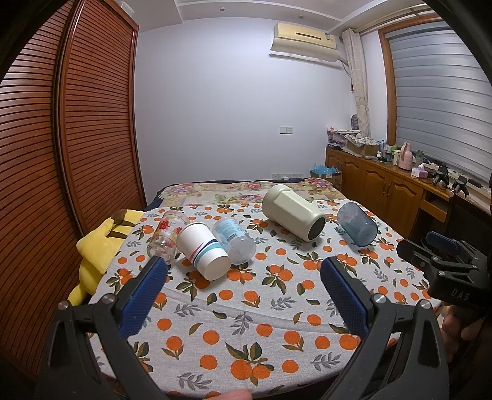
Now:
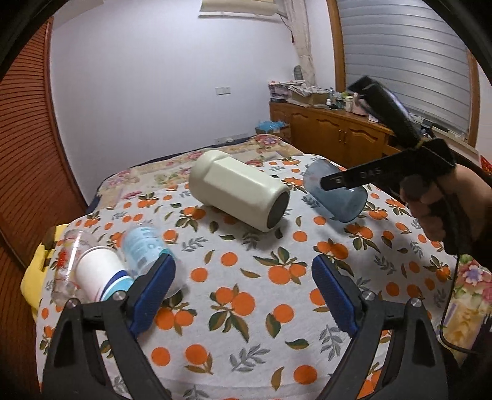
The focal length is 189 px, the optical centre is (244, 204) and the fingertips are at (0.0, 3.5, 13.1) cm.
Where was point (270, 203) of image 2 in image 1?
[312, 221]
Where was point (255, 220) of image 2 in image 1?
[301, 231]
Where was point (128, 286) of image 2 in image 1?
[219, 247]
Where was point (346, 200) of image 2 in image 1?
[361, 229]
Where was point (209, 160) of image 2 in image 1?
[278, 190]
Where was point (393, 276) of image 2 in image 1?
[385, 283]
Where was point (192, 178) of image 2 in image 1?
[266, 200]
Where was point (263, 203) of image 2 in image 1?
[308, 221]
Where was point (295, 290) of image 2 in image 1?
[317, 274]
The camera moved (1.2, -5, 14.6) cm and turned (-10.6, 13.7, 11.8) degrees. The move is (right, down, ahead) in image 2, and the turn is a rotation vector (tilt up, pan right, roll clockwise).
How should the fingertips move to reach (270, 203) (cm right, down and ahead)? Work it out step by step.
Match in image 1: (312, 221)
Lens distortion: small
With the camera's turn undone = (312, 221) rotated by (10.6, -13.7, -11.8) degrees = (263, 177)
Disparity in y = 177 - 203 = -26 px
Pixels from centre = 177 - 204 = -27 px
Depth = (focal length * move down - pixels from centre * move ahead) / disparity = (189 * (-5) - (-27) * 14.6) / (-26) = (-945 - (-394.2)) / (-26) = -550.8 / (-26) = 21.2 cm
Right of the camera = (x - centre x) * depth / focal length = (270 - 244) * 21.2 / 189 = 2.9 cm
Down from the camera = (y - centre y) * depth / focal length = (203 - 204) * 21.2 / 189 = -0.1 cm
Offset = (right, down, depth) - fingertips = (2.9, -0.1, 21.2) - (0.0, 3.5, 13.1) = (2.9, -3.6, 8.1) cm
Between the fingers? no
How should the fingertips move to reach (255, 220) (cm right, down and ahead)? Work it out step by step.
Match in image 1: (301, 231)
Lens distortion: small
With the camera's turn undone = (301, 231) rotated by (10.6, -13.7, -11.8) degrees = (255, 188)
Disparity in y = 188 - 220 = -32 px
Pixels from centre = 188 - 204 = -16 px
Depth = (focal length * move down - pixels from centre * move ahead) / disparity = (189 * (-5) - (-16) * 14.6) / (-32) = (-945 - (-233.6)) / (-32) = -711.4 / (-32) = 22.2 cm
Right of the camera = (x - centre x) * depth / focal length = (255 - 244) * 22.2 / 189 = 1.3 cm
Down from the camera = (y - centre y) * depth / focal length = (220 - 204) * 22.2 / 189 = 1.9 cm
Offset = (right, down, depth) - fingertips = (1.3, 1.9, 22.2) - (0.0, 3.5, 13.1) = (1.3, -1.6, 9.1) cm
Between the fingers? no
